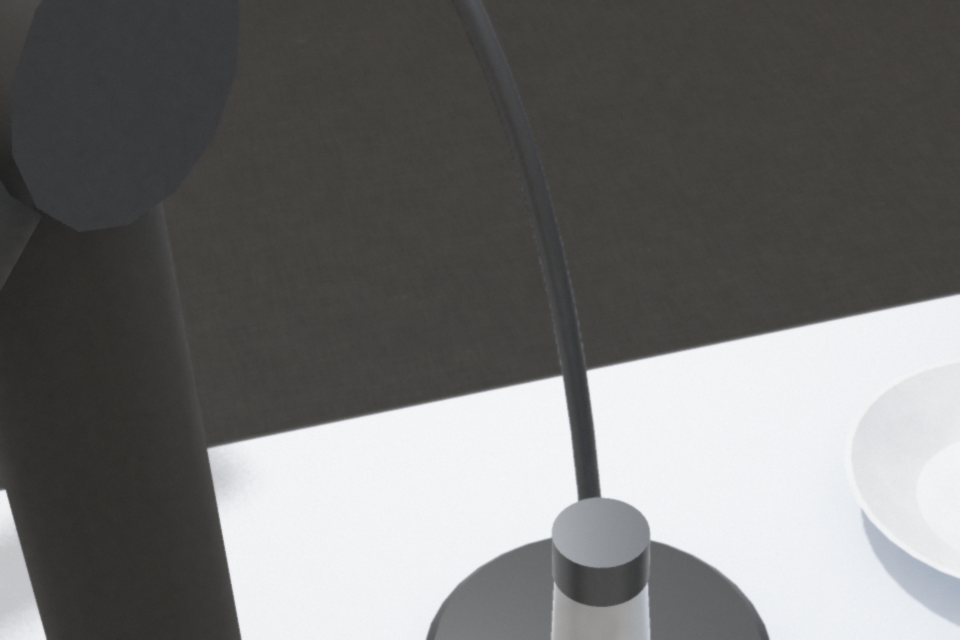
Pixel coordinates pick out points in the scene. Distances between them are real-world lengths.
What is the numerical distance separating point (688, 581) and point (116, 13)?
0.551m

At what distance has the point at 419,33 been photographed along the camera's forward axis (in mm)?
2568

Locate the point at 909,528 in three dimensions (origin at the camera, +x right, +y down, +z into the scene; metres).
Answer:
(0.194, 0.094, 0.926)

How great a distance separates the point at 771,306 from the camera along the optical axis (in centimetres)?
212.2

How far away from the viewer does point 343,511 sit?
96.3 cm

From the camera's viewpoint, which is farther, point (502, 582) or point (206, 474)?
point (502, 582)

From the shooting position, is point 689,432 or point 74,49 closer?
point 74,49

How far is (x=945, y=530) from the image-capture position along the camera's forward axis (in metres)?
0.934

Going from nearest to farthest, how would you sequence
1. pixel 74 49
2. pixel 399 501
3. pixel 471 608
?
pixel 74 49, pixel 471 608, pixel 399 501

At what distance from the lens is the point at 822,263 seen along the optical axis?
2175 millimetres

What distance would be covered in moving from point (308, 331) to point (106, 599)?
63.78 inches

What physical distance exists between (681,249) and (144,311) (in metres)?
1.772

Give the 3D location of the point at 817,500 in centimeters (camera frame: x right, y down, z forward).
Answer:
(15.8, 8.4, 95.8)

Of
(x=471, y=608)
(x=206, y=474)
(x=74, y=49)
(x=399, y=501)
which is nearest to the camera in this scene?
(x=74, y=49)

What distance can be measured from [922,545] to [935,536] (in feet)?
0.067

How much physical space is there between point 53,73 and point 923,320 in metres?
0.737

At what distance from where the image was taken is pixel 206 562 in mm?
514

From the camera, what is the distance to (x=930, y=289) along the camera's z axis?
7.001ft

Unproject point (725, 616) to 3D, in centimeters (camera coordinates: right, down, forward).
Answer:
(10.5, 12.7, 87.9)

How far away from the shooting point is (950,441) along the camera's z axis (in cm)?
97.8

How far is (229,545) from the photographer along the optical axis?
949mm

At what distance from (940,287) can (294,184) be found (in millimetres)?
725

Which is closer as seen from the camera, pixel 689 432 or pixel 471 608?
pixel 471 608
